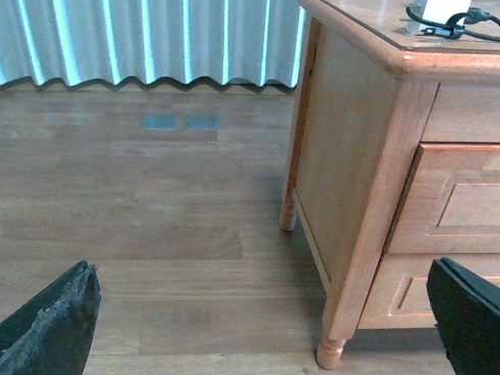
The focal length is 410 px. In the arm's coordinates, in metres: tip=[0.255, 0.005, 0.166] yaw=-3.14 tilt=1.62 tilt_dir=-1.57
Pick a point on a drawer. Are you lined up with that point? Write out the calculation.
Drawer: pixel (473, 199)
Where the gripper would land if it went straight down: below the image
Error right in the image: about 0.272 m
Error up in the image: about 0.310 m
Image right, in the arm's axes = (cos(yaw), sin(yaw)) = (cos(-3.14), sin(-3.14)) = (-1.000, -0.002)
Image up, in the arm's axes = (-sin(yaw), cos(yaw)) = (0.002, -1.000)
Move = error right * image right + error up * image up = 0.272 * (-1.000, -0.002) + 0.310 * (0.002, -1.000) = (-0.271, -0.311) m
New position = tip + move = (0.255, 0.005) + (-0.271, -0.311) = (-0.016, -0.306) m
Distance to move = sqrt((-0.271)^2 + (-0.311)^2) = 0.413 m
Lined up (within 0.02 m)? 0.413 >= 0.02, so no
